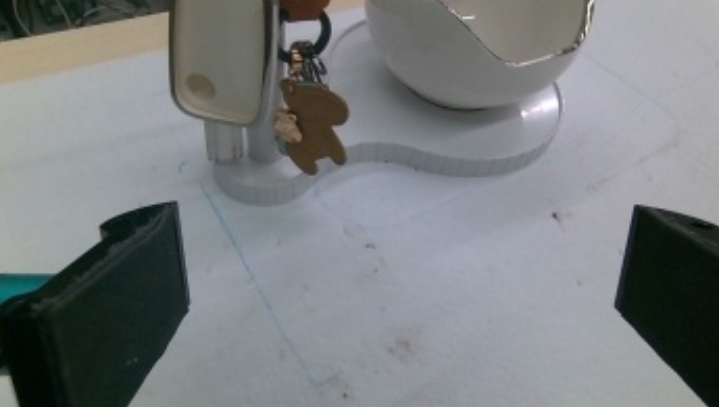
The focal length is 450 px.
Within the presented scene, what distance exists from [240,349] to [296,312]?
0.098ft

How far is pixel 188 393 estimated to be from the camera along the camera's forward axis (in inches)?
7.27

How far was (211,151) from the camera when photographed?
24.5cm

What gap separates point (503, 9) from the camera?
30.5 cm

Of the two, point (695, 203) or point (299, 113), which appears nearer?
point (299, 113)

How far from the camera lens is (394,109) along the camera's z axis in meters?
0.290

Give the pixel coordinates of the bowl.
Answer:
(478, 30)

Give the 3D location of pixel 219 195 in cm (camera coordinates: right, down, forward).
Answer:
(-7.7, -0.5, 24.8)

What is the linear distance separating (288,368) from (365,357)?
34mm

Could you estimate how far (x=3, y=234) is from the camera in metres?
0.218

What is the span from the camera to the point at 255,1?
0.164 meters

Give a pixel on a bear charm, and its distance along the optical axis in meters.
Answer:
[315, 128], 0.217 meters

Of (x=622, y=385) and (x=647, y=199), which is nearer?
(x=622, y=385)

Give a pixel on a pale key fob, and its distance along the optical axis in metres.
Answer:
[219,44], 0.173 metres

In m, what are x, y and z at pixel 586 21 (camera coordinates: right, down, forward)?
(0.133, -0.106, 0.262)

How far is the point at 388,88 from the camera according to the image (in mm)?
303

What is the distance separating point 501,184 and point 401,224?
0.242ft

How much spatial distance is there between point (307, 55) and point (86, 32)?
0.265 m

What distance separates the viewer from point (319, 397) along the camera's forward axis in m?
0.190

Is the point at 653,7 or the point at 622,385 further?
the point at 653,7
